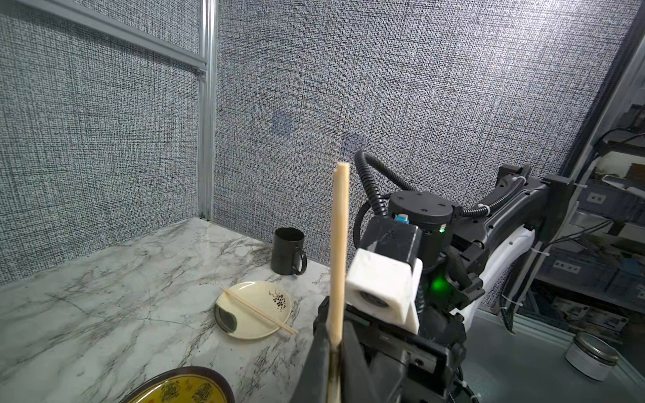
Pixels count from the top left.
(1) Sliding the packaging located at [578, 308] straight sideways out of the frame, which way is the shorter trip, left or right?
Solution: right
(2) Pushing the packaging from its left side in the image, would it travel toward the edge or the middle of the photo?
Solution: the edge
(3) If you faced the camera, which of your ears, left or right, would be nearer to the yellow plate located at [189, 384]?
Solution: right
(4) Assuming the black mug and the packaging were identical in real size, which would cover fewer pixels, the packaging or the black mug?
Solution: the packaging
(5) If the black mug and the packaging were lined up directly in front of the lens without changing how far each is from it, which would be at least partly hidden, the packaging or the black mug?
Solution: the packaging
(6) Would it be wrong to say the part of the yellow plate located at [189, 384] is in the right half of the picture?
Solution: yes
